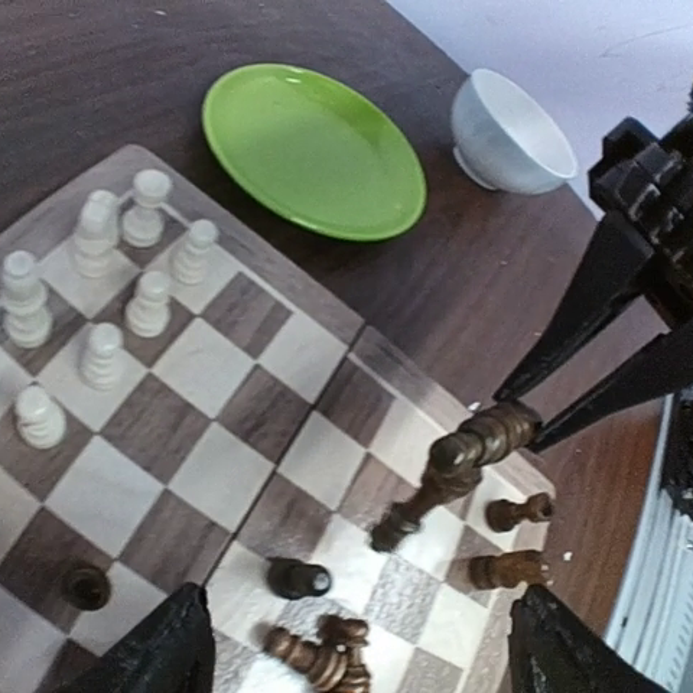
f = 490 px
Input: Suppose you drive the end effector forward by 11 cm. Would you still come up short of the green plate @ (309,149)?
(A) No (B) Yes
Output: B
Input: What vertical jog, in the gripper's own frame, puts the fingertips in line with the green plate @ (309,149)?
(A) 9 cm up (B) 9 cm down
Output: A
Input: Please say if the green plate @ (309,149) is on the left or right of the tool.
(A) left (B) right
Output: A
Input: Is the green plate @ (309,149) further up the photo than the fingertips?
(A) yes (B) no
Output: A
